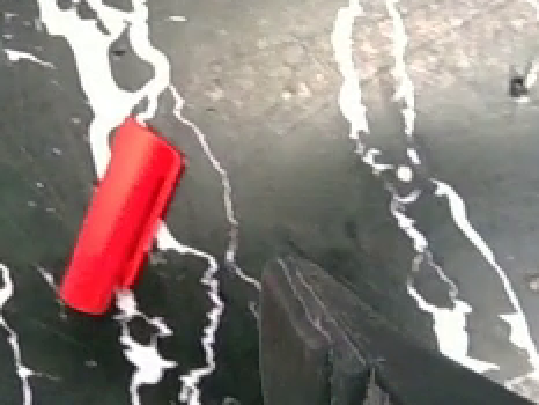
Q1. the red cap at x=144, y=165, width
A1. 1.5 centimetres

